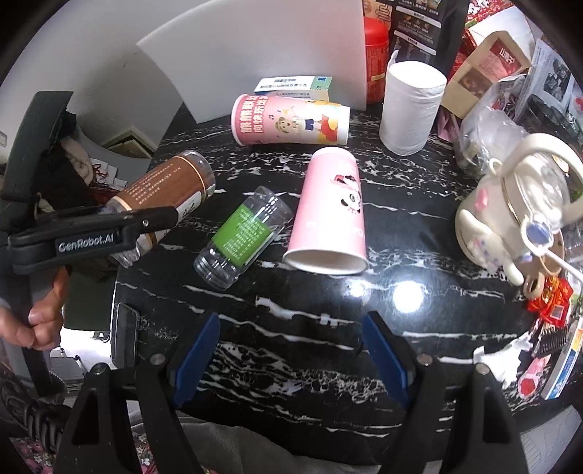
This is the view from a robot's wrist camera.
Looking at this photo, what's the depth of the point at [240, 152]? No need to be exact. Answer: I'd say 35cm.
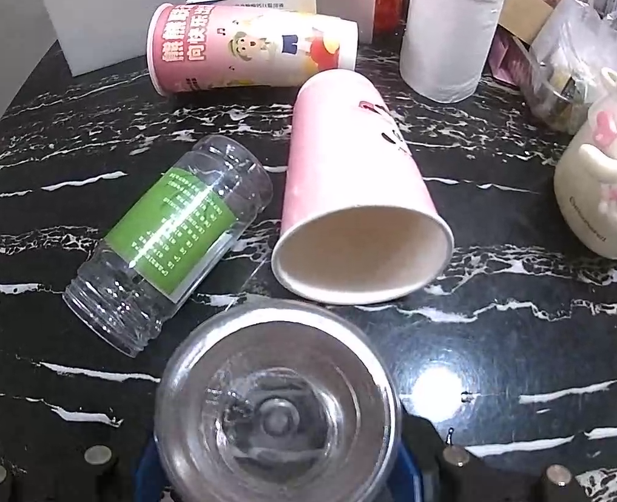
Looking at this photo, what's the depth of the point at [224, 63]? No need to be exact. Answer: I'd say 26cm.
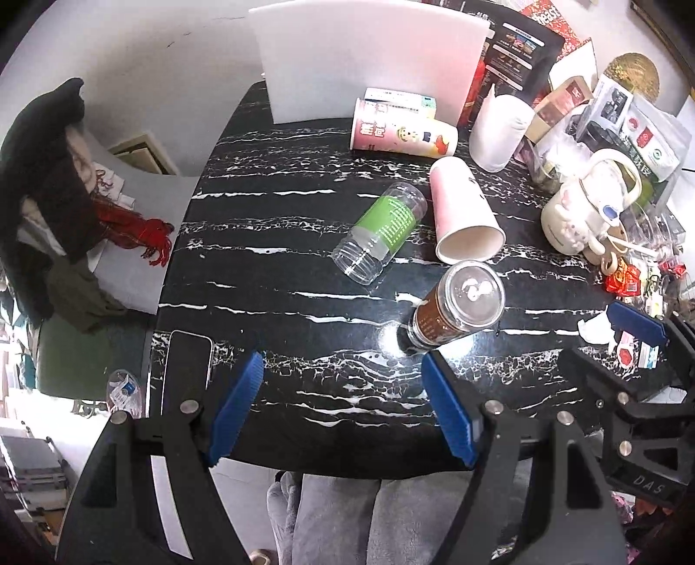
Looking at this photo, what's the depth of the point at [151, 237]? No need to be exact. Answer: I'd say 68cm.
